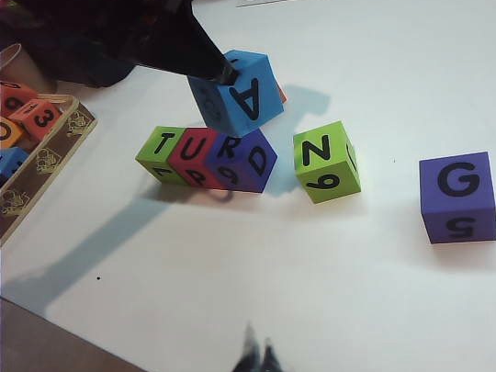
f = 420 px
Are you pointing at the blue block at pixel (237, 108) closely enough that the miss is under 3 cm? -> no
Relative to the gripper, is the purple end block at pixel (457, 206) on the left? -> no
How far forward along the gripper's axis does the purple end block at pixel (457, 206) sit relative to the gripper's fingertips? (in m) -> Close to 0.192 m.
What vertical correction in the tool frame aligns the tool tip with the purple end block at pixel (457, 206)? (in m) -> Go 0.086 m down.
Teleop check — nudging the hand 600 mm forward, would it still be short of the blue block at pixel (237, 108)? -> no
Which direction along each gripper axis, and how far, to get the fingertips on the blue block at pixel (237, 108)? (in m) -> You'd move 0.045 m left, 0.035 m down and 0.250 m forward.
